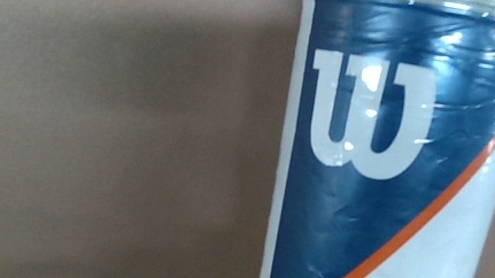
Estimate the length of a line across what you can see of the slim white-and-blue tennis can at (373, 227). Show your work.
Actual size ≈ 6.5 cm
Edges: (271, 211), (483, 244)
Apparent size = √((483 − 271)² + (244 − 211)²) = 215 px
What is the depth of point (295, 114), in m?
0.129
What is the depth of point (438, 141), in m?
0.115
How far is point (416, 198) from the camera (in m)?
0.119
